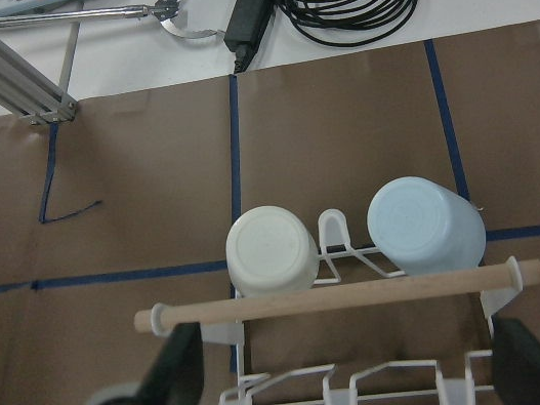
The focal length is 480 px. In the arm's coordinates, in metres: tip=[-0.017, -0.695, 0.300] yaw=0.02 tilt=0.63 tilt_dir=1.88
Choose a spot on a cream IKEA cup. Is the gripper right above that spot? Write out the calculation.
Cream IKEA cup: pixel (272, 256)
Where the gripper would land: (396, 379)
Offset right in the picture: about -0.067 m
Offset up in the picture: about 0.069 m
Picture right, in the arm's axes = (cos(yaw), sin(yaw)) = (cos(0.02), sin(0.02)) = (1.000, 0.020)
Picture up, in the arm's axes = (-sin(yaw), cos(yaw)) = (-0.020, 1.000)
Move = offset right * picture right + offset up * picture up = -0.067 * (1.000, 0.020) + 0.069 * (-0.020, 1.000) = (-0.068, 0.068) m
Goal = tip + move = (-0.017, -0.695) + (-0.068, 0.068) = (-0.085, -0.627) m
Length of the move = sqrt((-0.068)^2 + 0.068^2) = 0.096 m
Lined up (within 0.02 m)? 0.096 >= 0.02, so no
